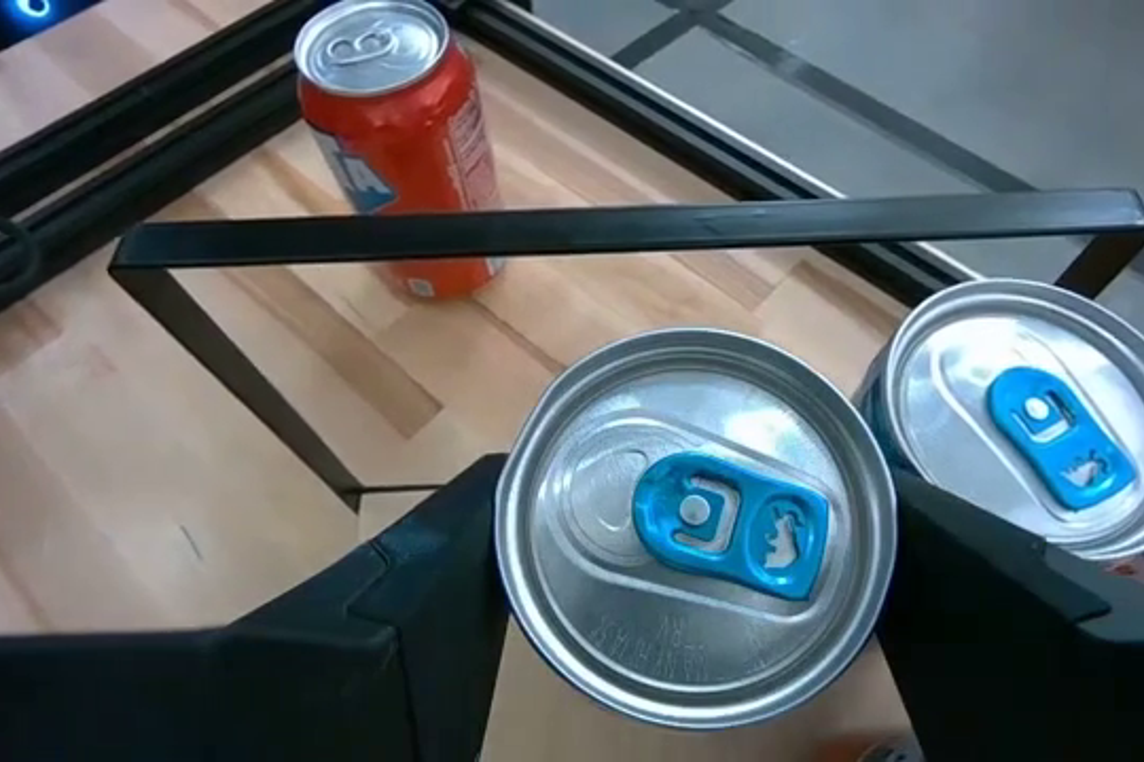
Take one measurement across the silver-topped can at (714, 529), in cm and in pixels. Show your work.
Physical span ≈ 5.0 cm
Opposite edges: (496, 529), (895, 529)
Span in the image = 895 − 496 = 399 px
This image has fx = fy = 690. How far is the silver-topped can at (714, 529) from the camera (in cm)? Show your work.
Depth = focal length × physical span ÷ span in the image = 690 × 5.0 ÷ 399 = 8.6 cm
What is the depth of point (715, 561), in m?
0.085
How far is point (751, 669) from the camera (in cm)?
8.2
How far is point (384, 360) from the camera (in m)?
0.324
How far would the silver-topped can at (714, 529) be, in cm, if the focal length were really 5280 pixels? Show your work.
Depth = focal length × physical span ÷ span in the image = 5280 × 5.0 ÷ 399 = 66.2 cm
